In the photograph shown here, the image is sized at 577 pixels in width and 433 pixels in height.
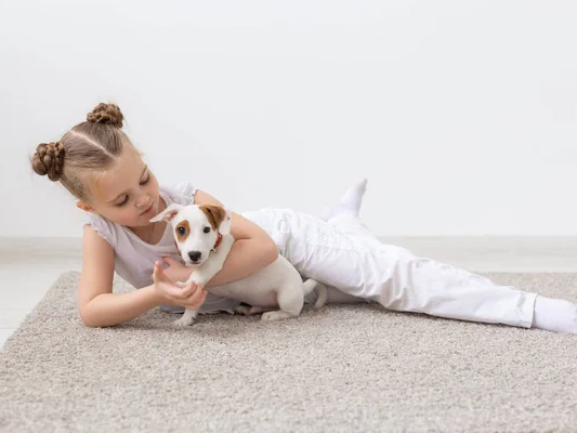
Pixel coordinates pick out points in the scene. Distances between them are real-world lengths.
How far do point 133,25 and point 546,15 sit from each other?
120 centimetres

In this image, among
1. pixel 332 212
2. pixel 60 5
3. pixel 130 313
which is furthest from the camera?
pixel 60 5

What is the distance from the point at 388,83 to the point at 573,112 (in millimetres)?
557

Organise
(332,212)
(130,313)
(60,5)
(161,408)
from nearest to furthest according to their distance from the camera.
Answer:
(161,408)
(130,313)
(332,212)
(60,5)

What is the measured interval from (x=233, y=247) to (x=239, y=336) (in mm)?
163

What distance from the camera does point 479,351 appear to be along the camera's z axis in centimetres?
133

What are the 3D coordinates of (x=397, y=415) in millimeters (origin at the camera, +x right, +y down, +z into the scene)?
(145, 264, 1054)

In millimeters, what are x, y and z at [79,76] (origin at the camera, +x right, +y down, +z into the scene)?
(-612, -410, 2324)

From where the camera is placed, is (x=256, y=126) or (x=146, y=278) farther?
(x=256, y=126)

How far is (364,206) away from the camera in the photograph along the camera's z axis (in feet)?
7.88

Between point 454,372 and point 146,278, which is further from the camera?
point 146,278

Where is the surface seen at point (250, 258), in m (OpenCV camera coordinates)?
(-0.07, 0.08, 1.45)

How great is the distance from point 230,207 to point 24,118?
66cm

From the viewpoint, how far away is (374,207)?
240cm

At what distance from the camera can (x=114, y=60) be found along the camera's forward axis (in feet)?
7.58

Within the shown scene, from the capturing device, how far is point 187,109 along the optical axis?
2336mm

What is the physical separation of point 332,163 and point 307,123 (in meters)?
0.14

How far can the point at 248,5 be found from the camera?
2290 millimetres

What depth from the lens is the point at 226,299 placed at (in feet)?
5.32

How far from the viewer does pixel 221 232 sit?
1377 mm

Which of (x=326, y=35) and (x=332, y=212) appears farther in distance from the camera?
(x=326, y=35)

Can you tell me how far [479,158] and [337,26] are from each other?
0.57 meters

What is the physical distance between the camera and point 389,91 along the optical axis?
2334 millimetres
